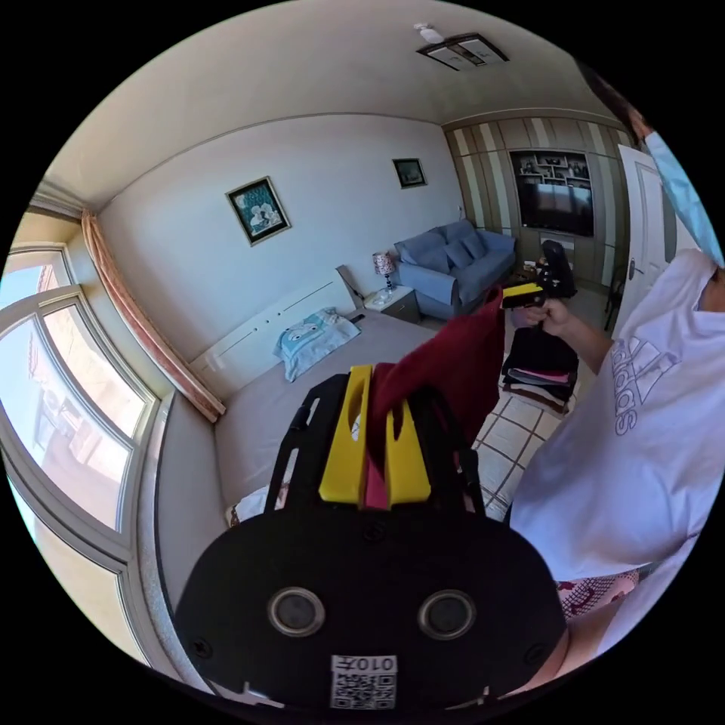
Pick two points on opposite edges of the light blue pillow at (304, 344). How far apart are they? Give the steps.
Physical size ≈ 77.1 cm
Edges: (282, 360), (342, 317)
Size in the image = √((342 − 282)² + (360 − 317)²) = 74 px
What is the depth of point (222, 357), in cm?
195.1
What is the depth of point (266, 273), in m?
1.95
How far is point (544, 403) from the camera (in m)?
0.83
